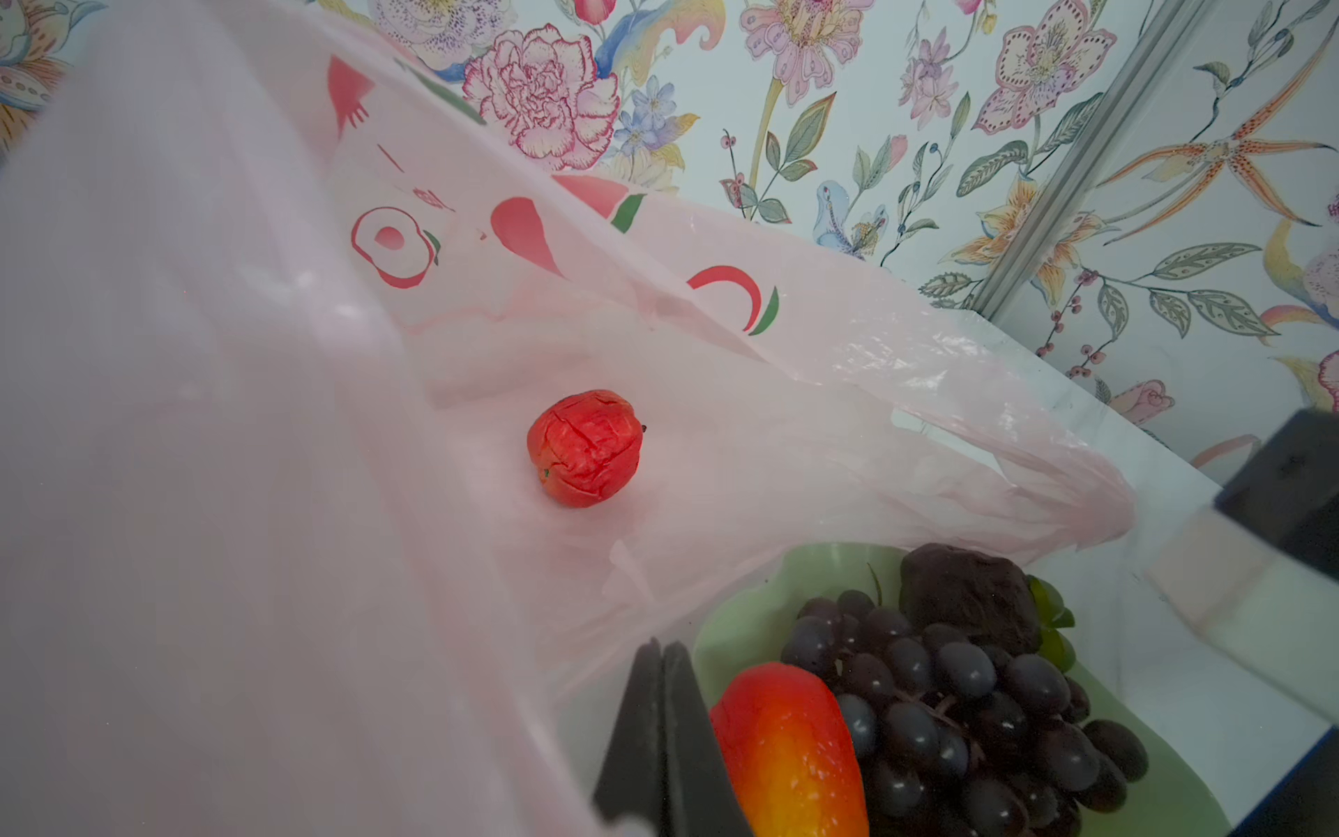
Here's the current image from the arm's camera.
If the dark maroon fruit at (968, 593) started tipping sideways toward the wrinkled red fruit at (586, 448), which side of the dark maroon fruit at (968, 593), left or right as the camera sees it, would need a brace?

left

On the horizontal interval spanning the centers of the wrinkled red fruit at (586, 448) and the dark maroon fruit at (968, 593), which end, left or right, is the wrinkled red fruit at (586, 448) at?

left

